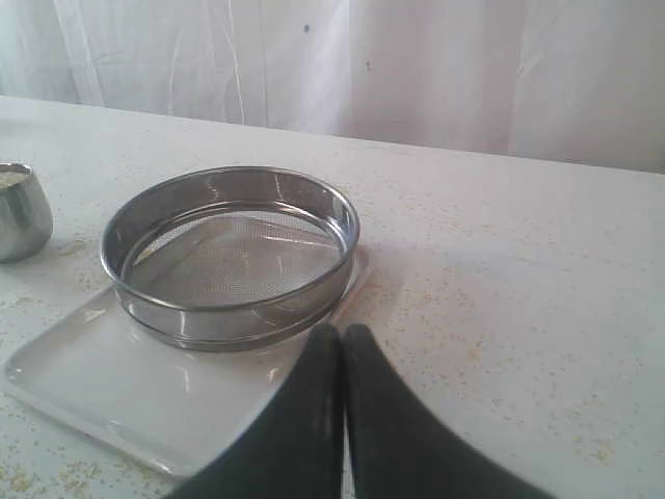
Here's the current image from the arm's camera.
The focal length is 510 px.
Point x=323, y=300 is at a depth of 388 mm.
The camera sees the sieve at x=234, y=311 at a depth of 336 mm.
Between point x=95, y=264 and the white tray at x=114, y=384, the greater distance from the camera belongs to point x=95, y=264.
